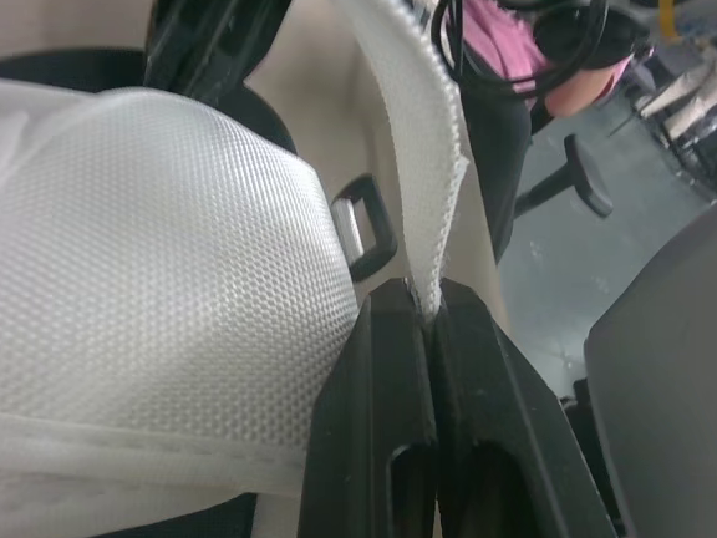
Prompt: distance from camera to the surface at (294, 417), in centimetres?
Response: Close to 7.6 cm.

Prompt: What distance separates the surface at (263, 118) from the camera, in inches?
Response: It's roughly 6.7 in from the lens.

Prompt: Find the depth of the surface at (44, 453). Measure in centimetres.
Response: 6.6 cm.

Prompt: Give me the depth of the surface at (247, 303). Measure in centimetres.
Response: Around 8.4 cm.

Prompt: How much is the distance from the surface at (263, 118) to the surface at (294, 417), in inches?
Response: Roughly 4.8 in in a straight line.

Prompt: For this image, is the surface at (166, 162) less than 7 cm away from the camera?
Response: No.

